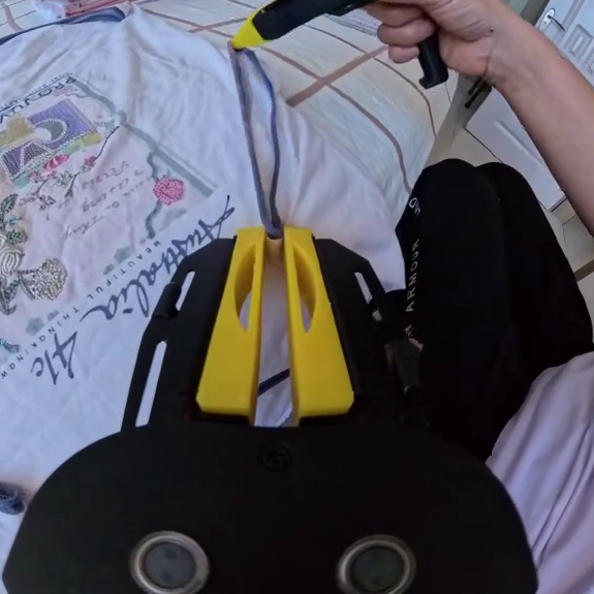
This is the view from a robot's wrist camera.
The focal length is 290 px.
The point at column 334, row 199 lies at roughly twenty-one centimetres from the camera.
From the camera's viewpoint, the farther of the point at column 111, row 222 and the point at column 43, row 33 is the point at column 43, row 33.
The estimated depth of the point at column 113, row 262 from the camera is thirteen centimetres.
